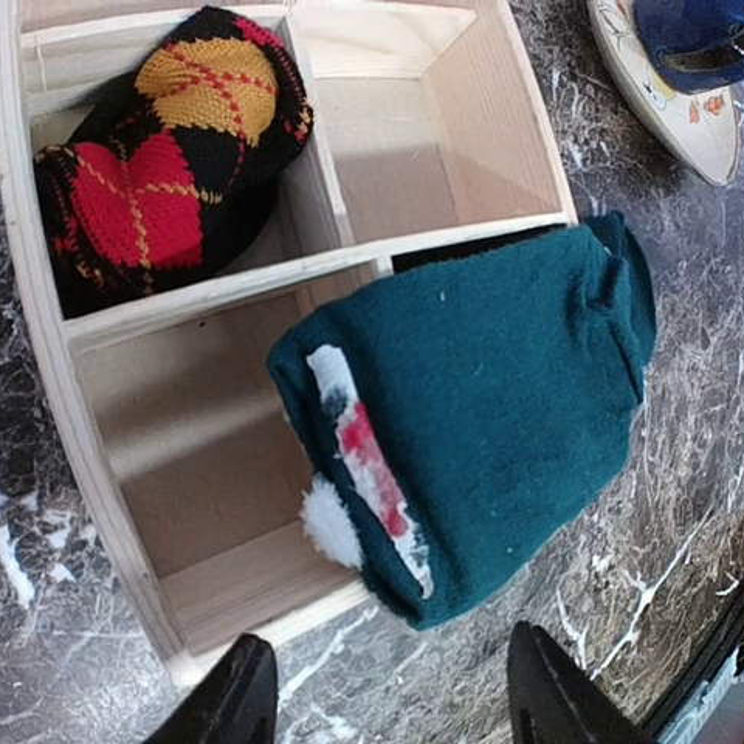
> Where is the argyle sock relative to my fingertips, in my own frame, in cm? Use a full sentence.
The argyle sock is 5.0 centimeters to the left, 8.6 centimeters up and 5.6 centimeters forward.
> Where is the wooden compartment tray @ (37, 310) relative to my fingertips, in my own frame, in cm? Use a full sentence.
The wooden compartment tray is 6.6 centimeters to the left, 6.0 centimeters up and 2.1 centimeters forward.
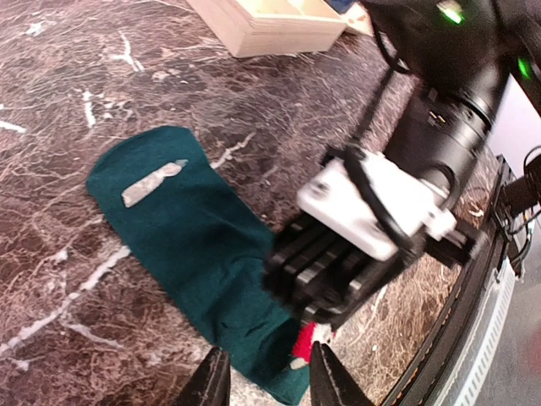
> Where is the wooden tray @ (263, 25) relative to my fingertips, in my own frame, in cm? Use a full sentence.
The wooden tray is 0.2 centimeters to the left, 14.4 centimeters up and 23.7 centimeters forward.
